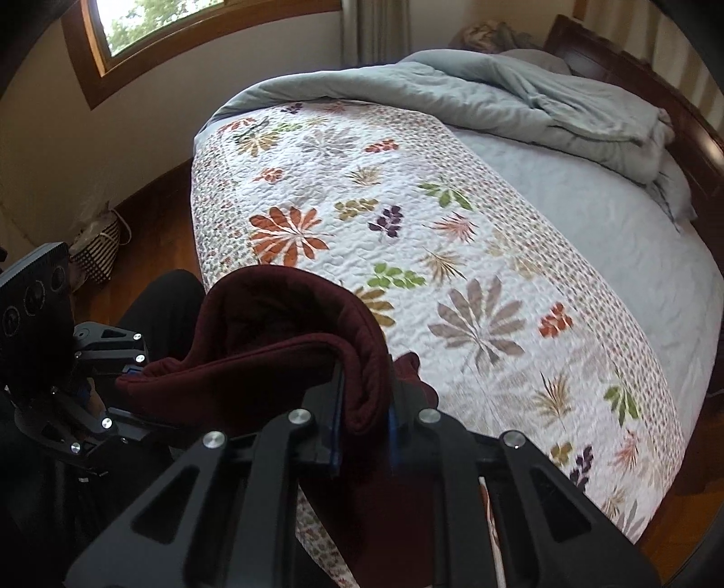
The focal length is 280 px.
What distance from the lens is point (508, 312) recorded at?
444mm

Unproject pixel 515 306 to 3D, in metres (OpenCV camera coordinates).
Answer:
(0.275, 0.018, 0.449)

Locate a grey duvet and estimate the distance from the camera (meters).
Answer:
(498, 100), 0.701 meters

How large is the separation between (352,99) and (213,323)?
0.920 metres

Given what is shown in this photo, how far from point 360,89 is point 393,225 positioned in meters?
0.555

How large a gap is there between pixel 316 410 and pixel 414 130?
835mm

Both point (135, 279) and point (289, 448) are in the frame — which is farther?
point (135, 279)

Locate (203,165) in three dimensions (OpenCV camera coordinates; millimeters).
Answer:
(-480, -394, 663)

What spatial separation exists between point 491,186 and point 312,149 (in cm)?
47.9

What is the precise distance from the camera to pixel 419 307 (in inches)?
17.92

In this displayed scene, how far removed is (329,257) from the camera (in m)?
0.503

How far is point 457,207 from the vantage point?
58.2cm

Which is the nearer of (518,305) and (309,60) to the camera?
(518,305)

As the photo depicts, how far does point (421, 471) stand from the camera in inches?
2.64

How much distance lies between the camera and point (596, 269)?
1.603 ft

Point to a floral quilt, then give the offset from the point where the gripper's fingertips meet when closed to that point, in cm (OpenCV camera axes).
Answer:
(453, 253), offset (17.3, -12.0, 38.7)

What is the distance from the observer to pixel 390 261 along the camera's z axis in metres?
0.507

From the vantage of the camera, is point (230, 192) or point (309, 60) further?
point (309, 60)

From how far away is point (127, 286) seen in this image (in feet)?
3.383
